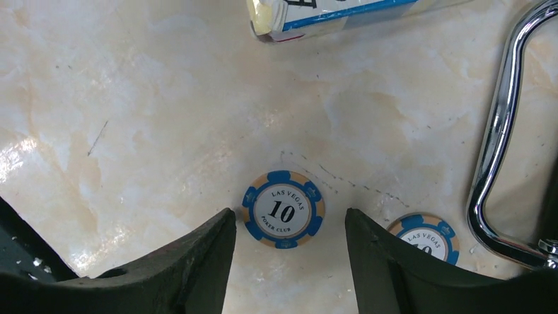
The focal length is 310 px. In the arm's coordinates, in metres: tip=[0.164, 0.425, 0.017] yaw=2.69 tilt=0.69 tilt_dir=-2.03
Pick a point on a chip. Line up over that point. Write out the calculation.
Chip: pixel (283, 203)
Spot straight below the gripper: (291, 212)
Error right in the picture ≈ -0.004 m
Error up in the picture ≈ 0.005 m
Picture right, in the arm's axes = (cos(yaw), sin(yaw)) = (cos(2.69), sin(2.69)) = (-0.900, 0.436)
Picture up, in the arm's axes = (-sin(yaw), cos(yaw)) = (-0.436, -0.900)
Move = error right · picture right + error up · picture up = -0.004 · (-0.900, 0.436) + 0.005 · (-0.436, -0.900) = (0.001, -0.006) m
Target = tip + move = (0.164, 0.425) + (0.001, -0.006) = (0.165, 0.419) m
Distance to move = √(0.001² + (-0.006)²) = 0.006 m
Lined up to begin with (within 0.02 m)? 0.006 < 0.02, so yes
